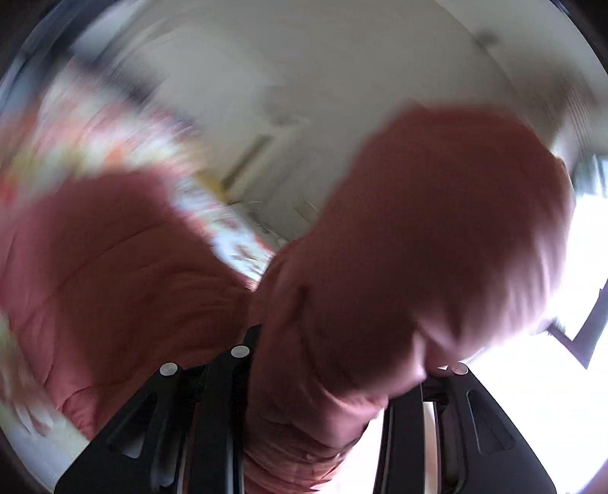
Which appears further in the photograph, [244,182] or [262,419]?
[244,182]

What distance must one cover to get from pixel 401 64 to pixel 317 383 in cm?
151.5

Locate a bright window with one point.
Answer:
[585,247]

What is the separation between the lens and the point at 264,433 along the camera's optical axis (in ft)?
0.201

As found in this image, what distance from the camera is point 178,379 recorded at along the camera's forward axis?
61mm

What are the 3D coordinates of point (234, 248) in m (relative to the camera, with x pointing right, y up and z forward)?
(-0.129, 0.005, 0.418)

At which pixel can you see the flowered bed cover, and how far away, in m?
(236, 236), 0.462 m

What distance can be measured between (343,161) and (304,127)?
0.865ft

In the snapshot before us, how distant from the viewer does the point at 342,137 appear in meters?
1.081

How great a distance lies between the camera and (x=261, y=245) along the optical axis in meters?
0.529

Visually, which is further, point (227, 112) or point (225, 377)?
point (227, 112)

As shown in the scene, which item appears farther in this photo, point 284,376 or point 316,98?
point 316,98

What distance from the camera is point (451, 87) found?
94.9 centimetres

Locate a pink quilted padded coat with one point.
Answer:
(437, 228)

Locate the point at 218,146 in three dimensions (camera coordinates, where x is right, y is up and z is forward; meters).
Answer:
(-0.443, 0.537, 1.058)

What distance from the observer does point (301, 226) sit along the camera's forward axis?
1209 mm

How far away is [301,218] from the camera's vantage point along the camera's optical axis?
47.14 inches

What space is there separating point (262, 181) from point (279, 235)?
0.295m

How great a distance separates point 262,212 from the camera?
117.3 cm

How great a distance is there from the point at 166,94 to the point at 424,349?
152.0 cm
